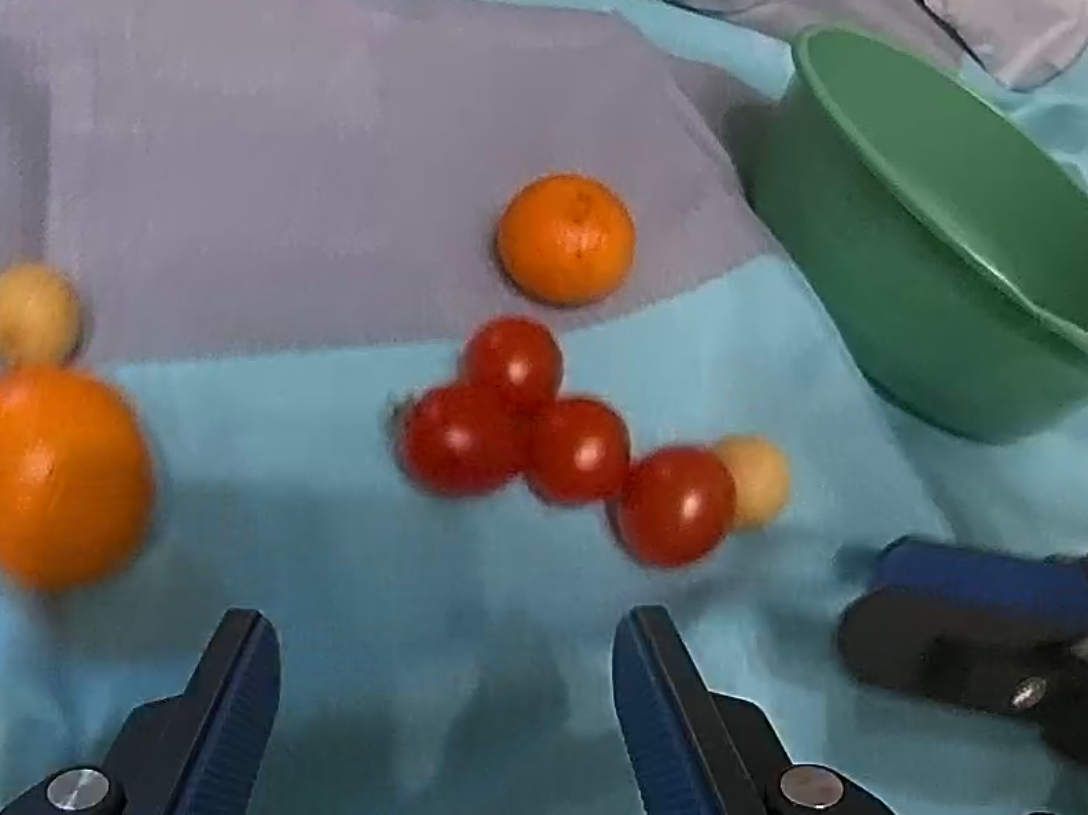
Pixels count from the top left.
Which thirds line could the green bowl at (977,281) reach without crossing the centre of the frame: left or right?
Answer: right
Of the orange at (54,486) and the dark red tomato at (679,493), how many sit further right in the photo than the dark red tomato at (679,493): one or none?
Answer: none
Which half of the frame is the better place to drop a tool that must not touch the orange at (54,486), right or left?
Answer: right
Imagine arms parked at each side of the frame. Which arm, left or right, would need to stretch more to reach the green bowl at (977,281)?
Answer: left
